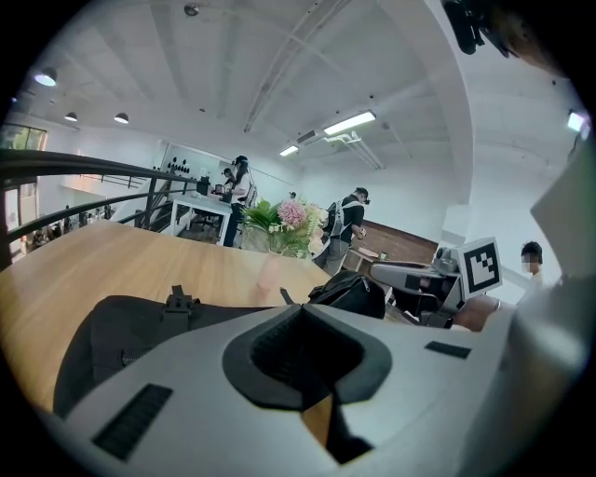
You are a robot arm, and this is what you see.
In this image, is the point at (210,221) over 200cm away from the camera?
yes
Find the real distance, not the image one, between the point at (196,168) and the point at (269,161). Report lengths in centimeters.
about 294cm
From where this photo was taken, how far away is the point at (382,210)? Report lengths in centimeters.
about 284cm
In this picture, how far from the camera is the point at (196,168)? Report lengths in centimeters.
about 450cm
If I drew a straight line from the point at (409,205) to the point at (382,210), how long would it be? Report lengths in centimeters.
about 60cm
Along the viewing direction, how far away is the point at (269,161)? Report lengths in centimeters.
about 526cm
